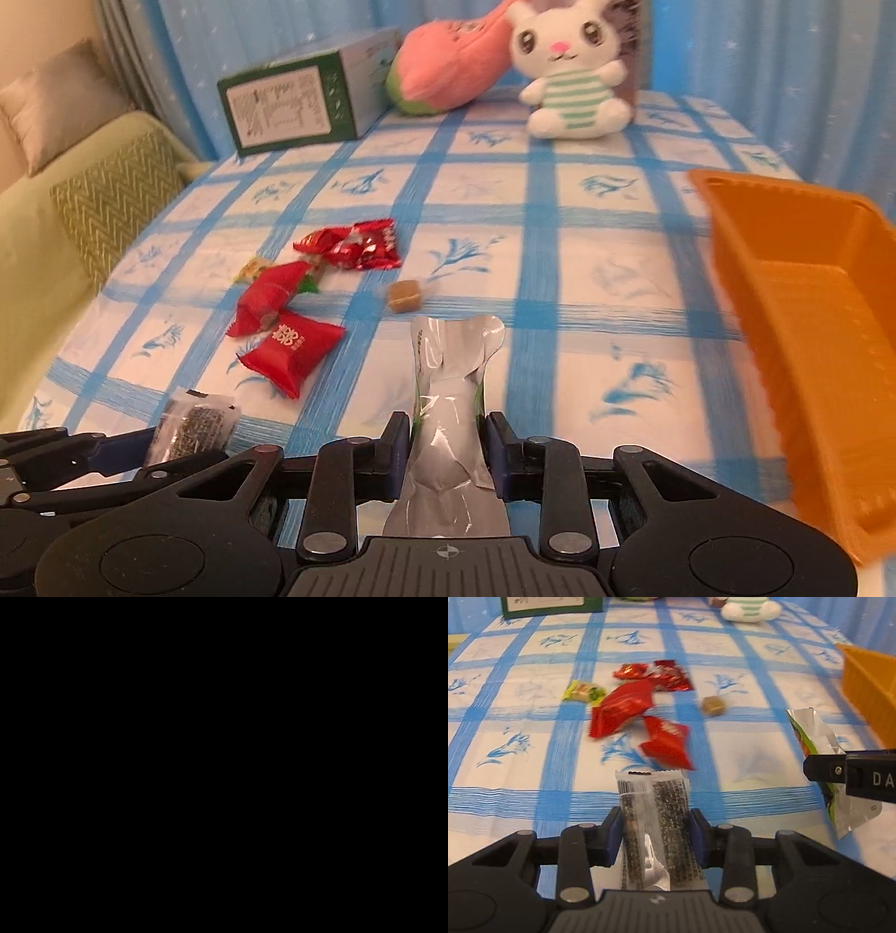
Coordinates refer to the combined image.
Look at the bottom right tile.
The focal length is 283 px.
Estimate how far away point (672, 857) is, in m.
0.140
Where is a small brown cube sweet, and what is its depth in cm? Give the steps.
Pixel: (712, 704)
Opposite edges: (700, 708), (726, 703)
Span in the image = √((726 − 700)² + (708 − 703)²) = 26 px
True span ≈ 2.9 cm
Depth = focal length × true span / span in the image = 283 × 2.9 / 26 = 31.6 cm
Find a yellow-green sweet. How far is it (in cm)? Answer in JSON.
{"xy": [584, 691], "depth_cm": 29.5}
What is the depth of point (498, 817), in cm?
19.4
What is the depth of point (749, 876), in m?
0.067
